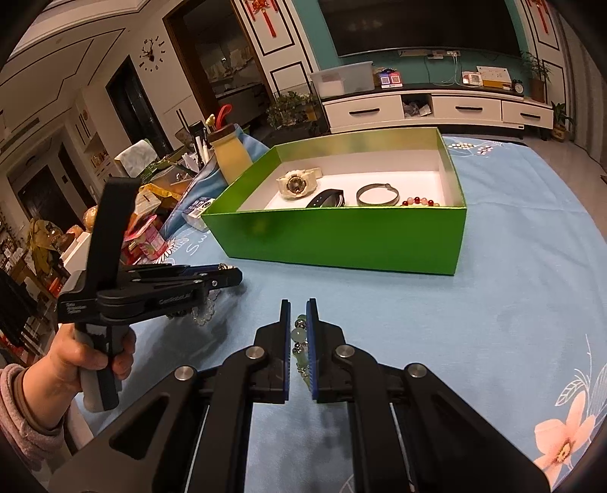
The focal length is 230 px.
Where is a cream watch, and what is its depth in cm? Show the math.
Pixel: (298, 184)
Opposite edges: (279, 188), (317, 179)
Span in pixels = sqrt((317 - 279)^2 + (188 - 179)^2) = 39 px
Physical span ≈ 6.2 cm
Distance from the camera = focal length * physical span / span in pixels = 230 * 6.2 / 39 = 36.6 cm
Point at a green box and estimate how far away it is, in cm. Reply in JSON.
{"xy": [397, 238], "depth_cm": 17.5}
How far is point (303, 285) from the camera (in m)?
0.23
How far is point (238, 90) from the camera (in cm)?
283.6
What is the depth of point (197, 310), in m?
0.25
